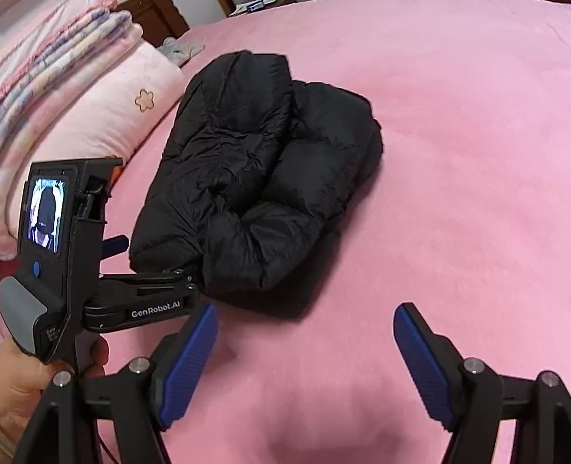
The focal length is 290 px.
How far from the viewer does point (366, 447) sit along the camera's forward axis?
0.188 meters

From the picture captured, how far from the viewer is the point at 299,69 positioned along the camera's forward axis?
1.799ft

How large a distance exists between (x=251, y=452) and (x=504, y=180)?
0.383 meters

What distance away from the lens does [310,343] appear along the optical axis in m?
0.255

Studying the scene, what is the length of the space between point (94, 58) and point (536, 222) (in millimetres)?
939

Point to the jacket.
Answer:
[256, 166]

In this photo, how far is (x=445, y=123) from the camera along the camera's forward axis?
0.326 meters

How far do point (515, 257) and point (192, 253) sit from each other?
29.7cm

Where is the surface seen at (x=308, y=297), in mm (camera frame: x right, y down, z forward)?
(22, 63, 275)

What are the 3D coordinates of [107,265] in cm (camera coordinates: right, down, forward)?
(-31.4, 6.0, 44.6)

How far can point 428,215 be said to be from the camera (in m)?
0.271

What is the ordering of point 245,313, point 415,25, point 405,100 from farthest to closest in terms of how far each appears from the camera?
1. point 415,25
2. point 405,100
3. point 245,313

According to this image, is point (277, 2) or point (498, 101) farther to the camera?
point (277, 2)

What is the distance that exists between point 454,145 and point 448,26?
423 mm

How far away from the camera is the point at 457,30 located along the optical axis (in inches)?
17.54

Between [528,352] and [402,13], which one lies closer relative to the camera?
[528,352]

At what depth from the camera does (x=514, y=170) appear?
0.825 ft

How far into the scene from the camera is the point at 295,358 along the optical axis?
25.3 cm
